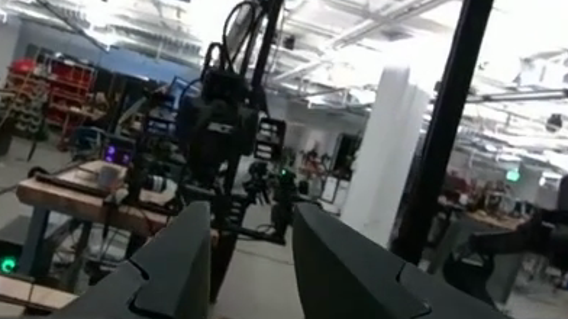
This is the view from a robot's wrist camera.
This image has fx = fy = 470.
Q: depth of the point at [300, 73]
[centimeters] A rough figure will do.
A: 597 cm from the camera.
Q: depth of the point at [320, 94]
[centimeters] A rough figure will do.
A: 600 cm from the camera.
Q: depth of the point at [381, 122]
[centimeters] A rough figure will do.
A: 532 cm from the camera.
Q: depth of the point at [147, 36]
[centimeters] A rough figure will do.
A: 574 cm from the camera.
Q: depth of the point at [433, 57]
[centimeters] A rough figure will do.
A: 521 cm from the camera.
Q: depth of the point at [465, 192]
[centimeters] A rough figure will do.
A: 568 cm from the camera.
